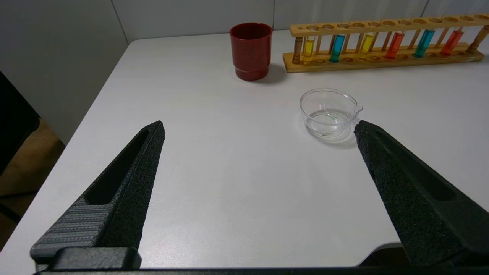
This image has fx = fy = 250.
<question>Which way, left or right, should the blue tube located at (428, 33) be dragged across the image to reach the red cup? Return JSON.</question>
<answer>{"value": "left"}</answer>
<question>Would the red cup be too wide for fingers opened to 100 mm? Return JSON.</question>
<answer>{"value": false}</answer>
